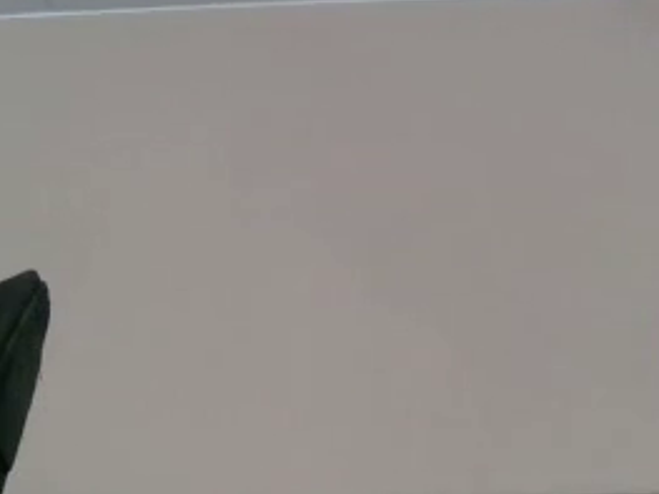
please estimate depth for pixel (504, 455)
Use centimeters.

36.2 centimeters.

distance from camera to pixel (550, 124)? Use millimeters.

581 millimeters.

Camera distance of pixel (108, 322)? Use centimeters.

43.4 centimeters.

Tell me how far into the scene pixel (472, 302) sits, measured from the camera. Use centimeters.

44.3 centimeters.

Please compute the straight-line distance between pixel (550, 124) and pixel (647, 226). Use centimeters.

11.9 centimeters.

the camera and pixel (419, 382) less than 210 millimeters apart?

No.

